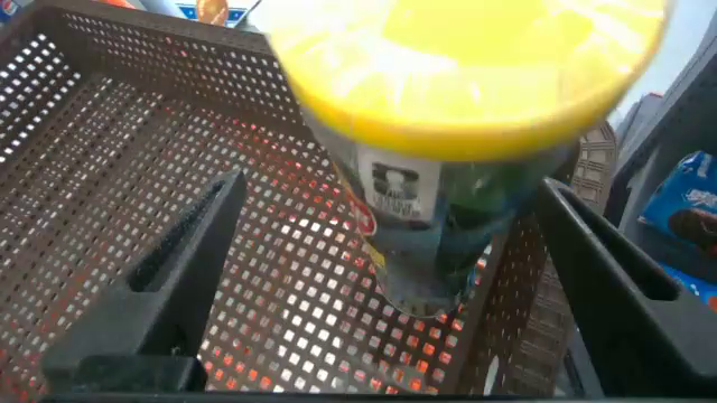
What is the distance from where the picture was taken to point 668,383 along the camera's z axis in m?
0.070

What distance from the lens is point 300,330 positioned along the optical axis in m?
0.272

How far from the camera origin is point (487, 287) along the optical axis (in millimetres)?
222

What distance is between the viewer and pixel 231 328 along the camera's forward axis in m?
0.280

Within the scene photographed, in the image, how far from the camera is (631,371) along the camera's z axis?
0.081m

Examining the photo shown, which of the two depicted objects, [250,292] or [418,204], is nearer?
[418,204]

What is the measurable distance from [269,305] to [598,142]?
240 millimetres

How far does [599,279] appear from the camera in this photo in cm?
9.1

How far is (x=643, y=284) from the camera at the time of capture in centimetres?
8.6

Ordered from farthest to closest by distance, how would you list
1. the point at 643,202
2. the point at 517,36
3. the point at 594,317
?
1. the point at 643,202
2. the point at 594,317
3. the point at 517,36

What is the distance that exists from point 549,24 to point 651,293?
6.6cm

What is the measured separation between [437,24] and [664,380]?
3.07 inches

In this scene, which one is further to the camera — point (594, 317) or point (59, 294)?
point (59, 294)

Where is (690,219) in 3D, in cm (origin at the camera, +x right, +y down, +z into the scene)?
(39.3, 1.5, 44.0)

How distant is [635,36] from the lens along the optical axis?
5.5cm

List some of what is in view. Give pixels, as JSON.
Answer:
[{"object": "upright can", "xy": [431, 242]}]

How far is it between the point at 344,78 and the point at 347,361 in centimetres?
23.5

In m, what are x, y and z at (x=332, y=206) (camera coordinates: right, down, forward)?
(-0.021, 0.000, 0.303)
